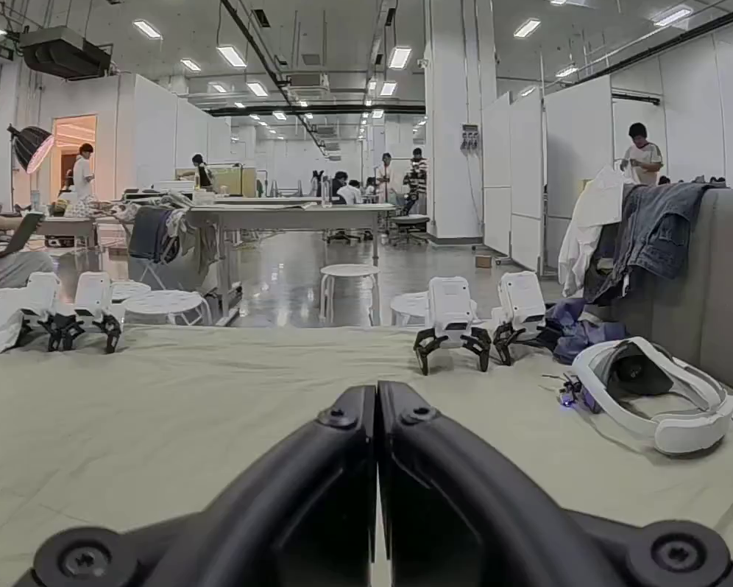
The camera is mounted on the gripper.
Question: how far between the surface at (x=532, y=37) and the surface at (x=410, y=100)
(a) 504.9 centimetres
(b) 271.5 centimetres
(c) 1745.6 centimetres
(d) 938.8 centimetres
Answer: b

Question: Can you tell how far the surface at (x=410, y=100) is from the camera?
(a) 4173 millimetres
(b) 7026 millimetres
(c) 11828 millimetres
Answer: b

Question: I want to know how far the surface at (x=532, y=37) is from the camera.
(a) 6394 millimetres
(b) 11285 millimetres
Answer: a

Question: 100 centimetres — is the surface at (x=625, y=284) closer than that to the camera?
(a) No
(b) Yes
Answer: b

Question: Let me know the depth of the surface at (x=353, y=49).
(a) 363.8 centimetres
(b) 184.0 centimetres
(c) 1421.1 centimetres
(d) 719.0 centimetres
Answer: d

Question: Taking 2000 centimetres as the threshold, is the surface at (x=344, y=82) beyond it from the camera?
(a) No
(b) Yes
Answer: a

